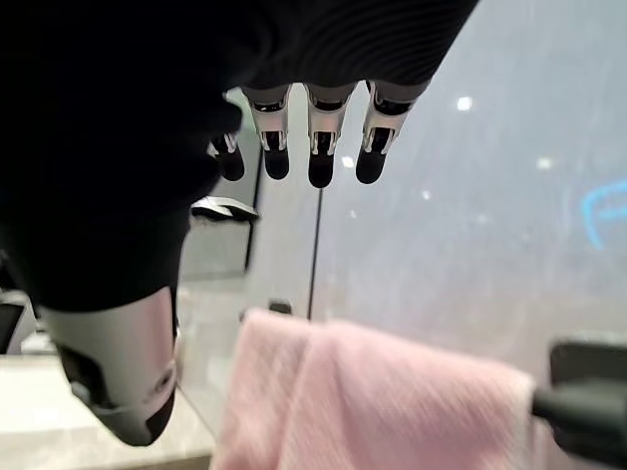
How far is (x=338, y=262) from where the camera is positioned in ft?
1.321

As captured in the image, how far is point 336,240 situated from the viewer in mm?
419

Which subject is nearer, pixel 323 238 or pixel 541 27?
pixel 541 27

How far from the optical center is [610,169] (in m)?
0.212

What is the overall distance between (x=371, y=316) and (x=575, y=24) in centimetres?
29.5

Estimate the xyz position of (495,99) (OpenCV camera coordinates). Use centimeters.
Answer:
(16.0, -12.0, 29.4)

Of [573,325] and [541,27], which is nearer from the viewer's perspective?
[573,325]

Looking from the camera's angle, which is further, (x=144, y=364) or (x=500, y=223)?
(x=500, y=223)

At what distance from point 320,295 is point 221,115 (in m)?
0.366

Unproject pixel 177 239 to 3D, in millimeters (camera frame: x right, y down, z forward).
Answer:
(-31, 1, 70)

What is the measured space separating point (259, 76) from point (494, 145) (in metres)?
0.261

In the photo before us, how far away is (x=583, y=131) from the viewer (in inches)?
9.07

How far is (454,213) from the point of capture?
29.3 centimetres

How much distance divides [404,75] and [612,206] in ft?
0.647

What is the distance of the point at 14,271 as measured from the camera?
0.057 meters

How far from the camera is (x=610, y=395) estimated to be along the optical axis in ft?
0.457

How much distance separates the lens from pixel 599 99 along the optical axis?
0.229m

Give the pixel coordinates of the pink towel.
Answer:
[362, 403]
